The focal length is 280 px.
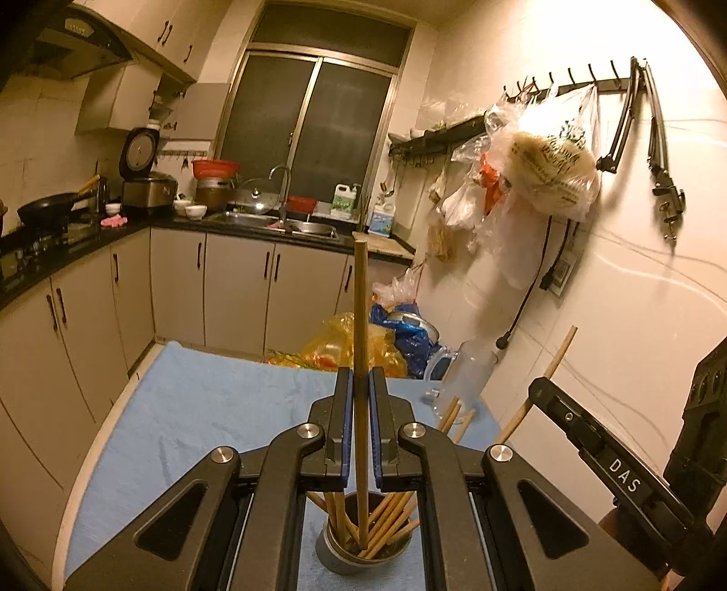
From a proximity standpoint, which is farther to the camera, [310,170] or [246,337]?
[310,170]

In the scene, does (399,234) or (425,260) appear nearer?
(425,260)

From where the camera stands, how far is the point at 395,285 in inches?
49.00

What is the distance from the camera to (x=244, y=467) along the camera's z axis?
2.55 inches

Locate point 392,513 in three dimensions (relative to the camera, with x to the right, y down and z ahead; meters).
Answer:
(0.031, 0.205, 0.214)

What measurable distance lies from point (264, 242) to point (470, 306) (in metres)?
0.98

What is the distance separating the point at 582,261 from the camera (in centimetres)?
48.4

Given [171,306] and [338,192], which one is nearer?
[171,306]

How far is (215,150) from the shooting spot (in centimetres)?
153.3

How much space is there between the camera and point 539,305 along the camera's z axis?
610 mm

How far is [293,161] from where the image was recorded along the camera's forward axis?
1.71m

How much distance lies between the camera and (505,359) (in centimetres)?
70.4

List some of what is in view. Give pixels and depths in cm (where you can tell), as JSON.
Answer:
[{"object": "wooden chopstick", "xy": [361, 318]}, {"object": "blue cloth", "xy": [204, 418], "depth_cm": 36.3}, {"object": "grey metal cup", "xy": [350, 564]}, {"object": "sink", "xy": [291, 224]}]

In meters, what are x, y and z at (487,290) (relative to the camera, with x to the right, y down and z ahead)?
(0.408, -0.040, 0.834)

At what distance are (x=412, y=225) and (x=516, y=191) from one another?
0.96 meters

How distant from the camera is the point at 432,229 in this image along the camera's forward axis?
1136 mm

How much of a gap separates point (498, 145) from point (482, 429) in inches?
23.83

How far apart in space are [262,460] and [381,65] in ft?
7.40
